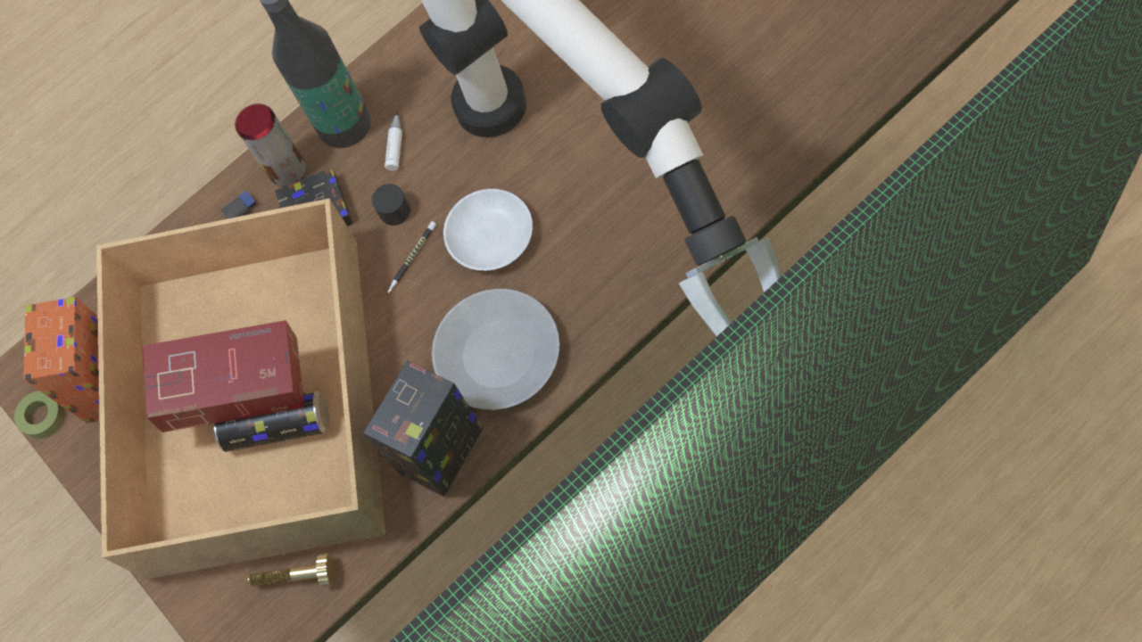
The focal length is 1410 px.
Tell me which of the pen located at (412, 254) and the box located at (424, 428) sits nearer to the lens.
=> box
Which lies at a shorter distance from the camera: the point at (168, 411) or the point at (108, 46)?
=> point at (168, 411)
Which is closer: the bowl located at (487, 229), the point at (285, 108)?
=> bowl located at (487, 229)
Next, the distance between the pen located at (412, 254) and the box located at (424, 428). Use meters. Just the number.
=> 0.34
Based on this photo, what's the distance between the bowl located at (487, 229) and the point at (498, 124)? Use meters. Just the number.
=> 0.14
Roughly how far is the point at (322, 326) from the point at (168, 411) in the actual scene? Use meters. Just the number.
=> 0.24
Work out how far the point at (498, 124) is from the camera's viewpoint. Use meters. Just the number.
=> 1.84
